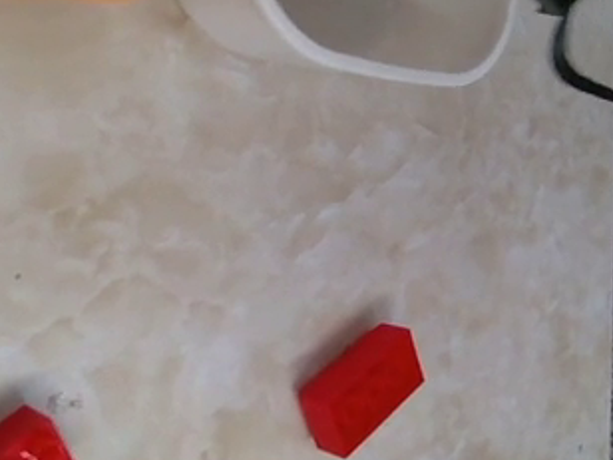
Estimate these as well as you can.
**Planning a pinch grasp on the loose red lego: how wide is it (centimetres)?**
3.8

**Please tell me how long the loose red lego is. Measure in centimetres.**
6.8

